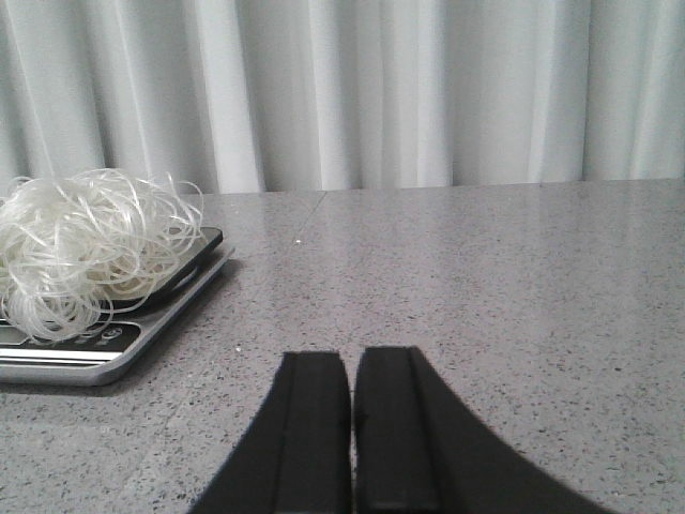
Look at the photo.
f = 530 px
1. From the viewpoint of this shot, is the scale at pixel column 64, row 359 under 20 centimetres away? Write 1 for yes and 0 for no.
0
2. Which is the more distant of the vermicelli at pixel column 87, row 252 and point column 329, row 474? Answer in a sentence.
From the camera's viewpoint, the farther of the vermicelli at pixel column 87, row 252 and point column 329, row 474 is the vermicelli at pixel column 87, row 252.
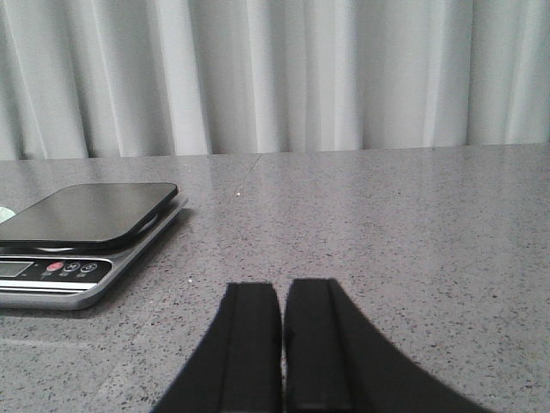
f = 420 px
3. From the viewpoint of this shot, is point column 311, row 248 under 60 centimetres away? Write 1 for yes and 0 for no.
1
4. Which is the more distant of point column 223, row 156 and point column 207, row 219? Answer in a sentence.
From the camera's viewpoint, the farther of point column 223, row 156 and point column 207, row 219 is point column 223, row 156.
